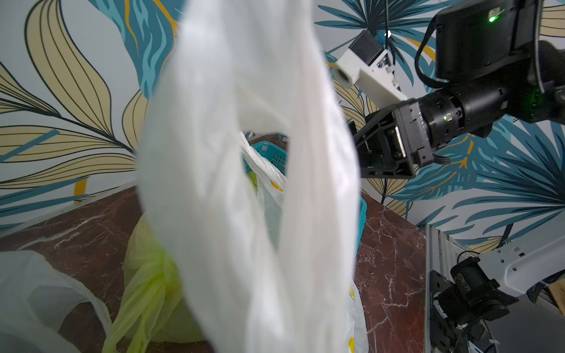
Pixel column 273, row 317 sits 6.6 cm from the camera.
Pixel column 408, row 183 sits 71.3 cm from the camera.
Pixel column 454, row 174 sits 63.1 cm from the camera.
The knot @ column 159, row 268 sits 26.5 cm from the camera.
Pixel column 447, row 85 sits 22.6 cm from the camera.
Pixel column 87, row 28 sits 33.2 cm from the camera.
